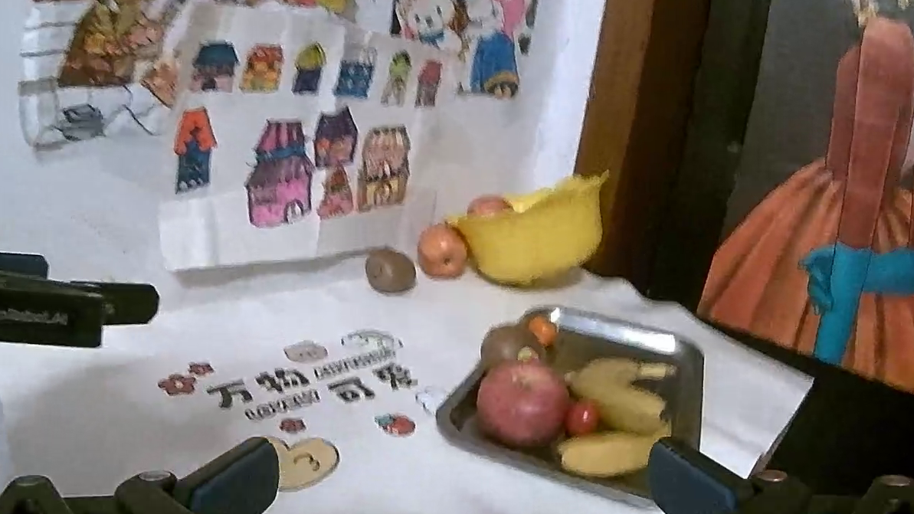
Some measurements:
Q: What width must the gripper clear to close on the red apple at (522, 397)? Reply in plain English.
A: To fit around the red apple at (522, 397), the fingers should spread 2.7 inches.
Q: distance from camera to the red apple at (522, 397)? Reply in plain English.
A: The z-distance from the camera to the red apple at (522, 397) is 16.1 inches.
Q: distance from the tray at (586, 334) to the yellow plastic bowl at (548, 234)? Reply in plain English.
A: The distance separating the tray at (586, 334) and the yellow plastic bowl at (548, 234) is roughly 4.9 inches.
